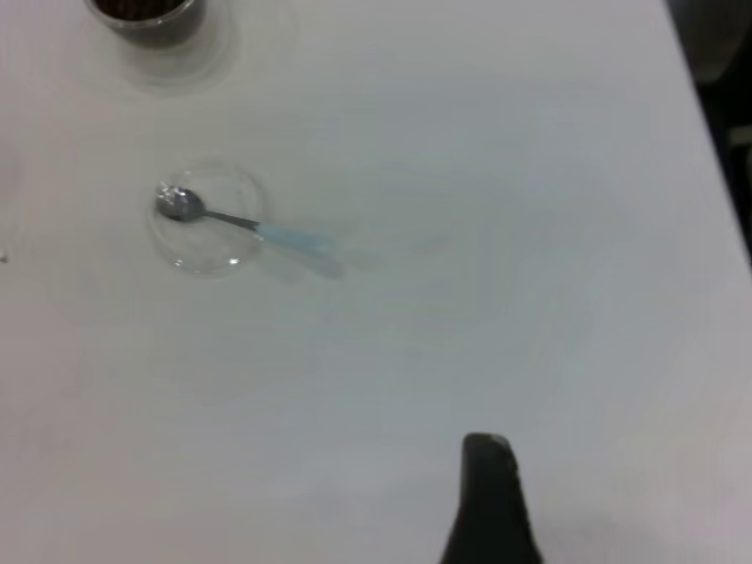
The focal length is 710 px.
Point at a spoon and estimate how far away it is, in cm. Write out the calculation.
Position in the image: (179, 205)
Opposite edges: (156, 197), (333, 248)
Apparent size = √((333 − 156)² + (248 − 197)²) = 184 px
True size ≈ 13.3 cm
Distance from the camera = focal length × true size / apparent size = 710 × 13.3 / 184 = 51.3 cm
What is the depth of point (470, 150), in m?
0.526
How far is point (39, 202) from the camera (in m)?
0.530
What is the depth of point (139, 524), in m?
0.454
